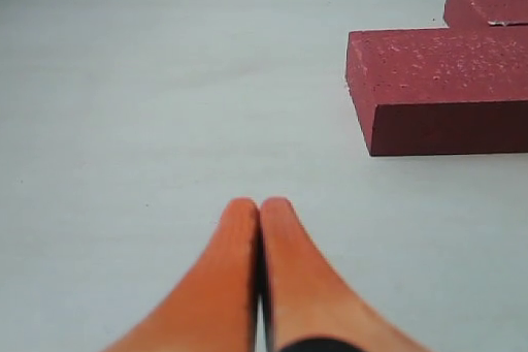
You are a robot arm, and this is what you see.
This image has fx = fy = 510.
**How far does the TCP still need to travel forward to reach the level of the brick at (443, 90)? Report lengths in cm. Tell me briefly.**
Roughly 26.2 centimetres ahead of the tips.

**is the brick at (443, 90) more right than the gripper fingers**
Yes

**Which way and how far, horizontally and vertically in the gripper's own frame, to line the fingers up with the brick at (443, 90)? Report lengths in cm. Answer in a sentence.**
It's 14.2 centimetres right and 5.4 centimetres down in the gripper's frame.

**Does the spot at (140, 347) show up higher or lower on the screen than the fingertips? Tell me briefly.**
In the camera image, the spot at (140, 347) appears lower than the fingertips.

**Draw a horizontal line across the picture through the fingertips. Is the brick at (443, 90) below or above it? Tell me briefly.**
The brick at (443, 90) appears above the fingertips in the picture.

